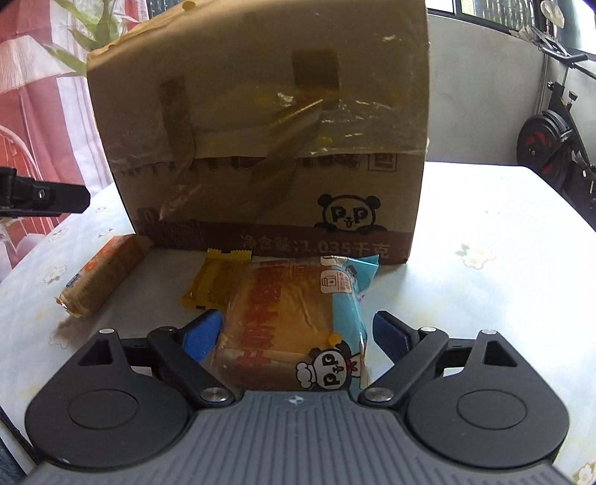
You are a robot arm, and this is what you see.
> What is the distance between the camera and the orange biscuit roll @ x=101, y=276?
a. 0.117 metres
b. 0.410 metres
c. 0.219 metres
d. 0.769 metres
c. 0.219 metres
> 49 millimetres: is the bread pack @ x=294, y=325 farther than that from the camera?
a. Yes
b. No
a. Yes
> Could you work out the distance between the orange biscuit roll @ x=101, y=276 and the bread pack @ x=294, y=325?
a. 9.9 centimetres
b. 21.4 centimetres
b. 21.4 centimetres
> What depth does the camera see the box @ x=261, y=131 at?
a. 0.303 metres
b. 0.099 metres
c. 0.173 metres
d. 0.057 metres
c. 0.173 metres
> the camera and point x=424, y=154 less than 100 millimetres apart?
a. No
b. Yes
a. No
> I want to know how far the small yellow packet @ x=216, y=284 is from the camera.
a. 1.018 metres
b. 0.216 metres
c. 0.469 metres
b. 0.216 metres
